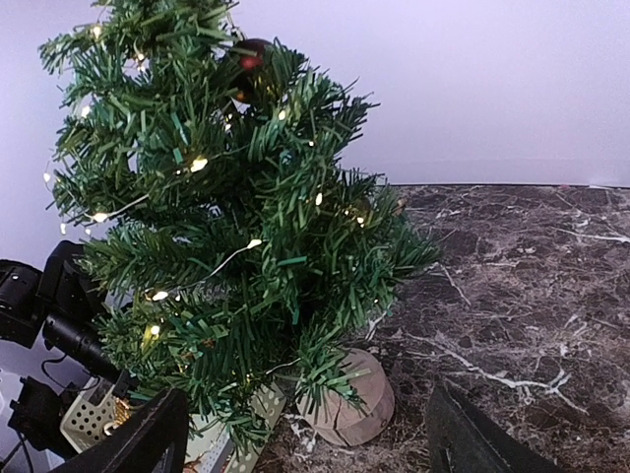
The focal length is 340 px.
The point at (x=537, y=166) is further than the point at (x=157, y=171) by how much? No need to be exact. Answer in a sentence. -> The point at (x=537, y=166) is farther by 37 cm.
Based on this photo, what's the distance between the point at (x=286, y=446) and the point at (x=131, y=182)? No need to be exact. Tell me briefly. -> 32 cm
What distance is the point at (x=120, y=213) from the camera at? No need to be exact. Answer in a sentence. -> It's 14 cm away.
What's the camera's distance to the point at (x=294, y=210)? No need to be exact. Tell me briefly. -> Looks like 13 cm.
Which of the point at (x=286, y=446) or the point at (x=131, y=182) is the shorter distance from the camera? Answer in a sentence. -> That's the point at (x=131, y=182).
Measure the point at (x=74, y=126) to the point at (x=120, y=213), straight line. No need to be exact. Tell me briefly. -> Roughly 7 cm.
